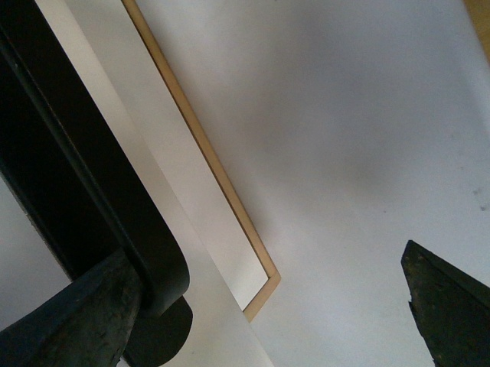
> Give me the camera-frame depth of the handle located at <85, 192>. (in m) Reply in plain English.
Somewhere near 0.089 meters.
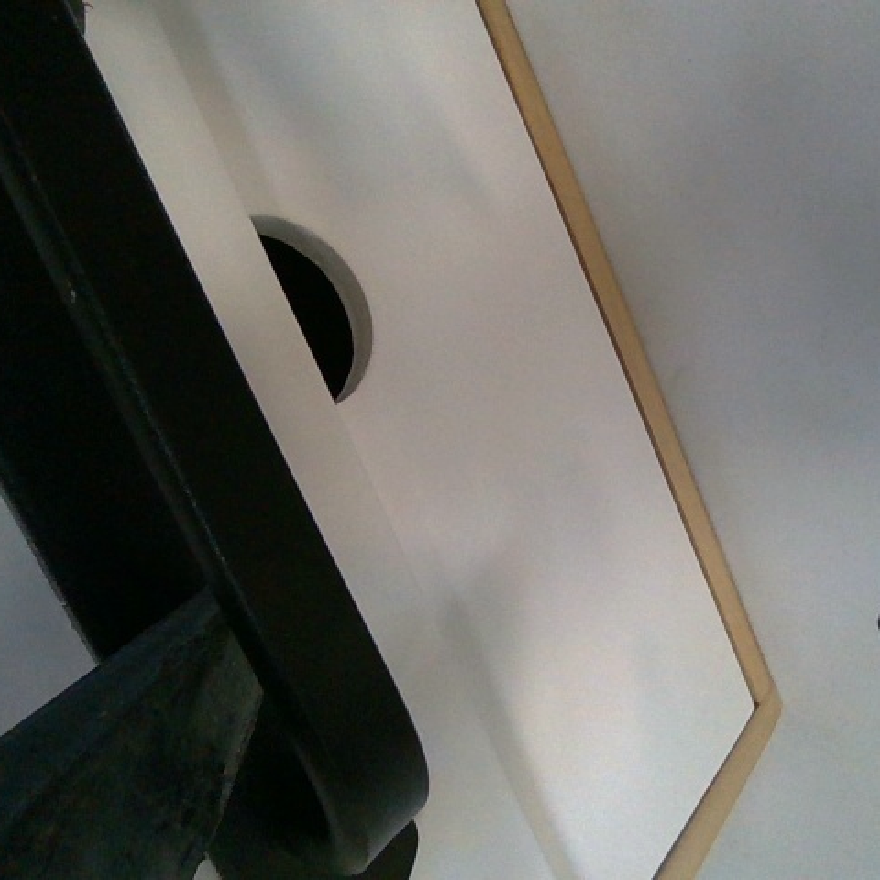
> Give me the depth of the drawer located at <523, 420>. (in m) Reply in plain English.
Somewhere near 0.182 meters.
